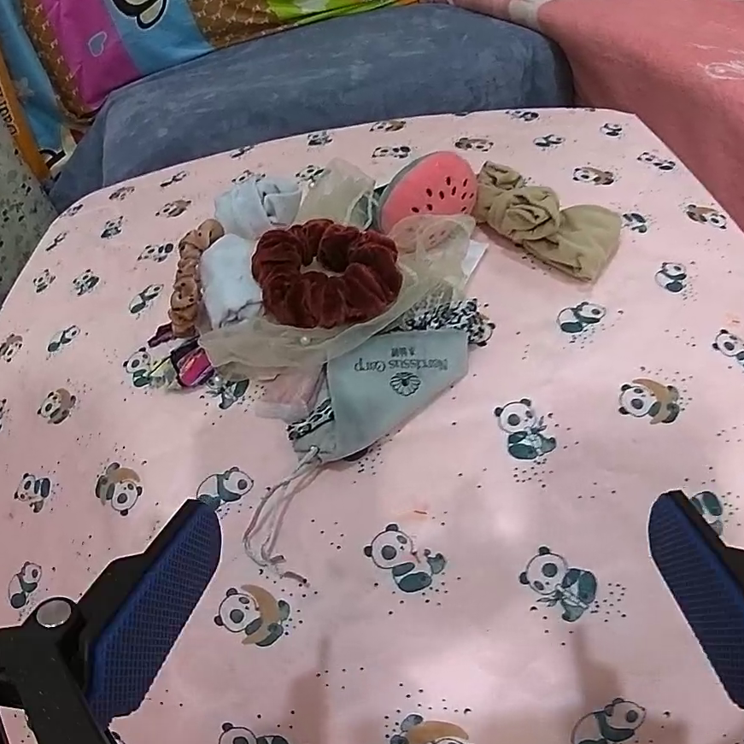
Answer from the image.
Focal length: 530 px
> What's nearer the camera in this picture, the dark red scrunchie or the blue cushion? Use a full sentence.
Of the two, the dark red scrunchie and the blue cushion, the one nearest the camera is the dark red scrunchie.
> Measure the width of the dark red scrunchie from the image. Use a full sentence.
To grasp the dark red scrunchie, the gripper must open about 3.0 in.
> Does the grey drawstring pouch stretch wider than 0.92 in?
yes
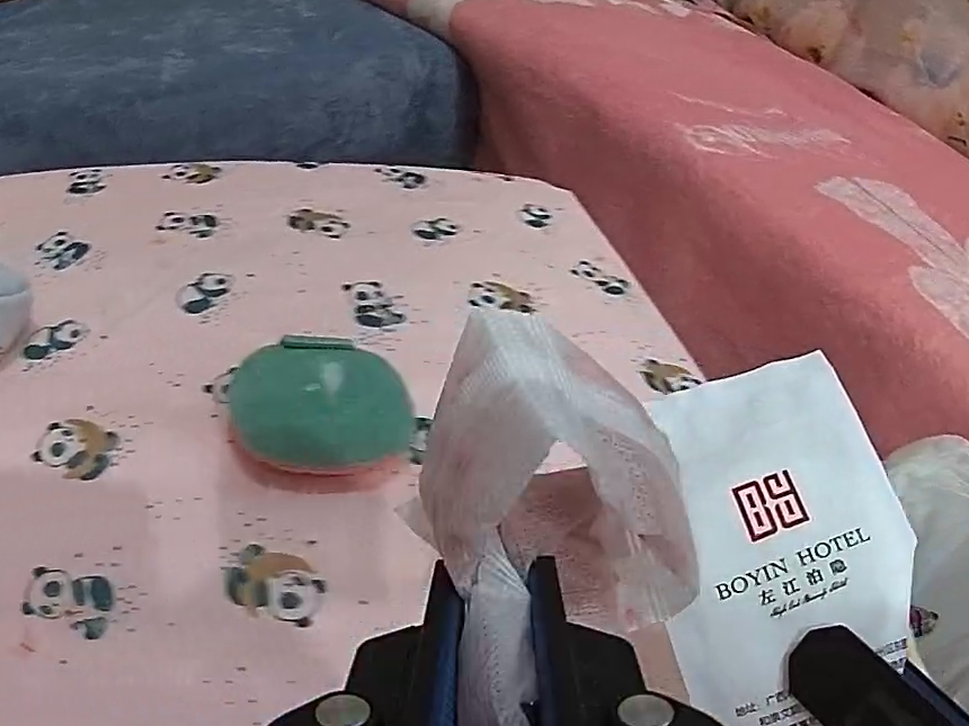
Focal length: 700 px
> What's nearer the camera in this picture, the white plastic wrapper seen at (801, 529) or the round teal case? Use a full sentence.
Of the two, the white plastic wrapper seen at (801, 529) and the round teal case, the one nearest the camera is the white plastic wrapper.
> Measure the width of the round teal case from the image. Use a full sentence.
To grasp the round teal case, the gripper must open about 2.8 in.
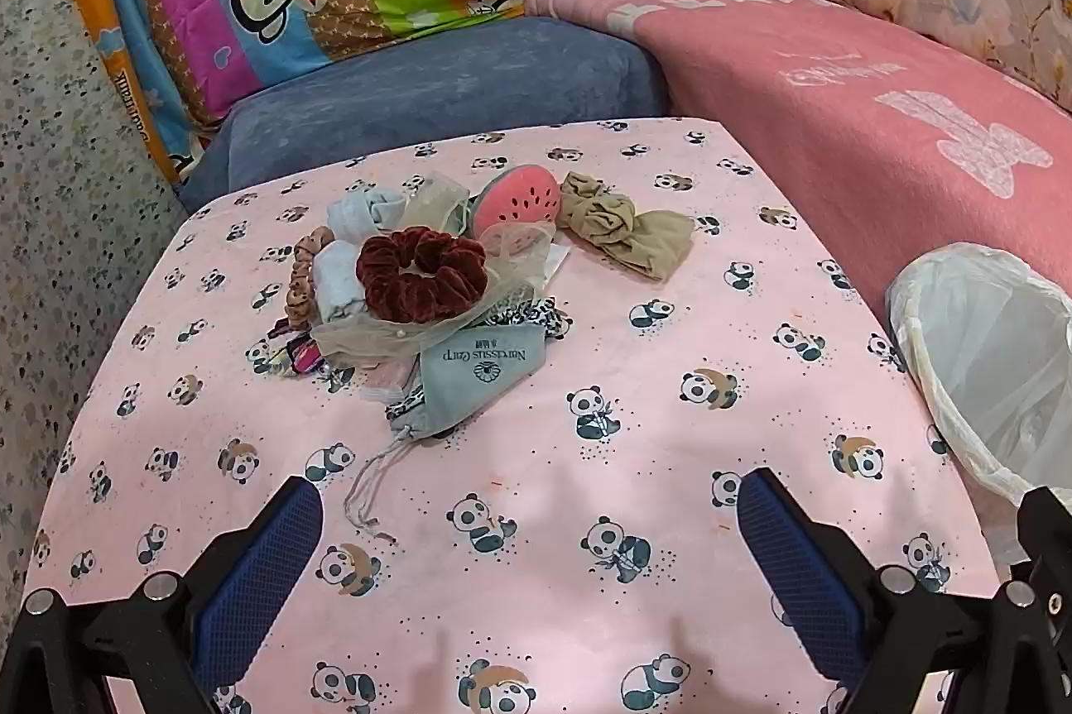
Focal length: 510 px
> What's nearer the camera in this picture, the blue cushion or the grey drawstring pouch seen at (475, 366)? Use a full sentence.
Of the two, the blue cushion and the grey drawstring pouch seen at (475, 366), the one nearest the camera is the grey drawstring pouch.
